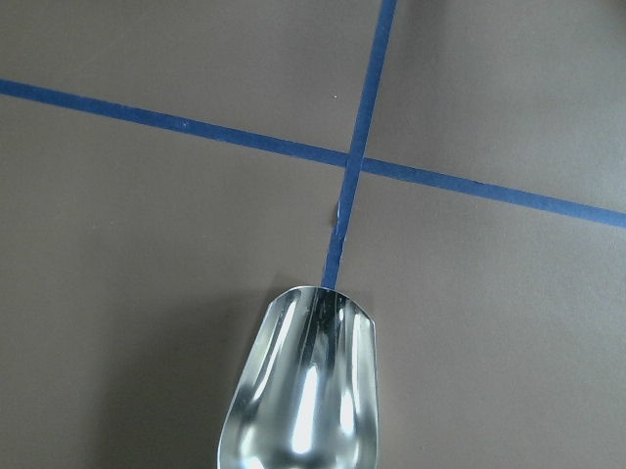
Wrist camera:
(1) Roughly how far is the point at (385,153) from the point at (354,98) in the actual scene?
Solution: 44 millimeters
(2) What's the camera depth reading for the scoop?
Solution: 286 millimeters
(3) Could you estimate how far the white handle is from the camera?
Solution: The camera can't see the white handle from here.
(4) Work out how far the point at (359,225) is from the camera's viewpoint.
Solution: 312 millimeters
